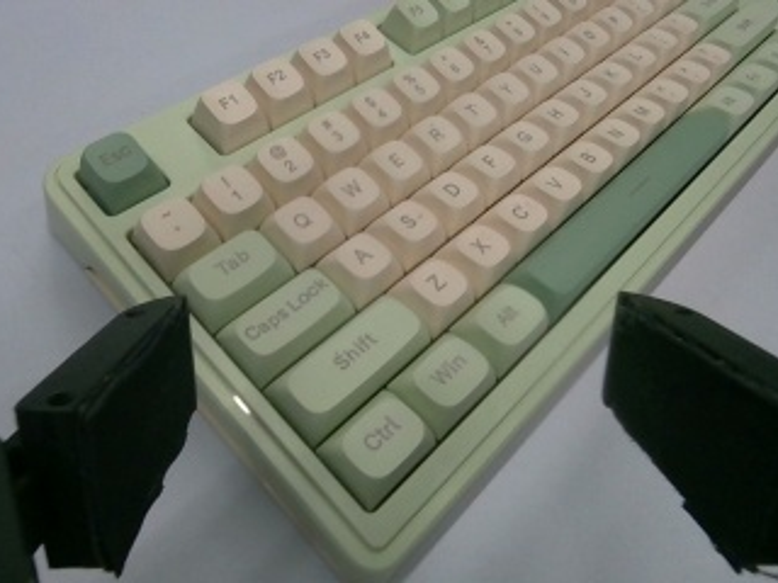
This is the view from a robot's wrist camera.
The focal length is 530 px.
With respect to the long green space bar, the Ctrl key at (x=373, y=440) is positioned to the left in the frame.
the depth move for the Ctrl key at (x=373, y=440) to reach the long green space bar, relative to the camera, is farther
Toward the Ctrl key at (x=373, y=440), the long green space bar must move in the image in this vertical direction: down.
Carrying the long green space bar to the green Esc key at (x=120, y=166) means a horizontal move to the left in the frame.
